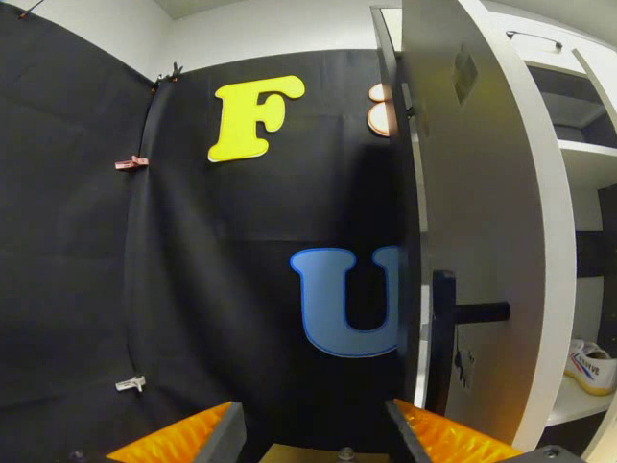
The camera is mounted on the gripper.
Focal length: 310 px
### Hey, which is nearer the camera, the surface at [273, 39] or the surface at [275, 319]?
The surface at [275, 319]

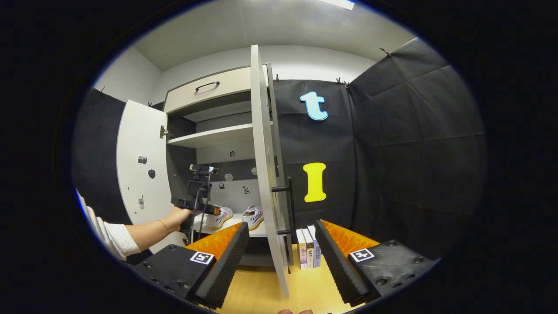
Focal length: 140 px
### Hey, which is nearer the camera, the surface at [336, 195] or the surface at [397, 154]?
The surface at [397, 154]

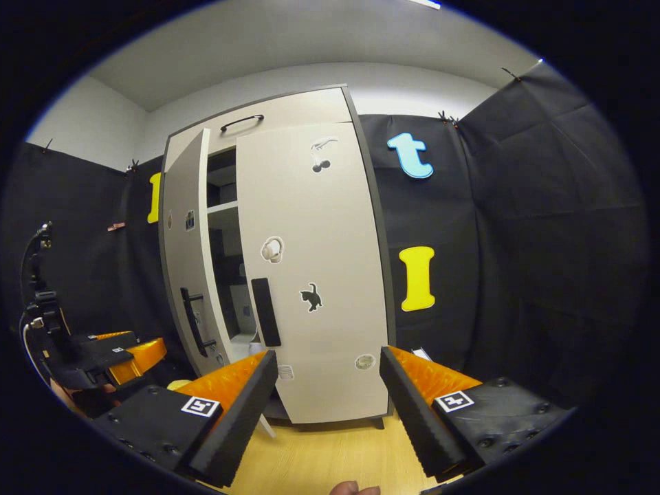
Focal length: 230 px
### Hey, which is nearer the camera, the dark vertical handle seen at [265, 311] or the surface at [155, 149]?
The dark vertical handle seen at [265, 311]

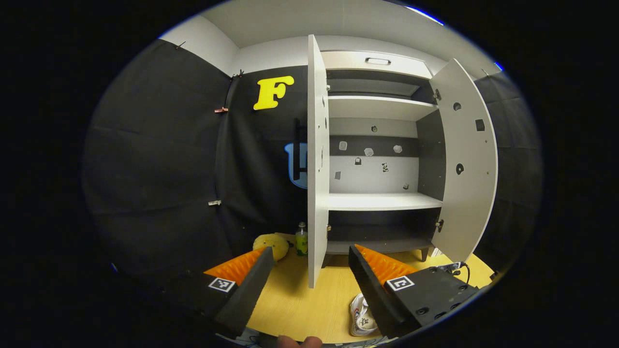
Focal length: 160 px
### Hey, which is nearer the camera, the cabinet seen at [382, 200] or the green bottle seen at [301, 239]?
The cabinet

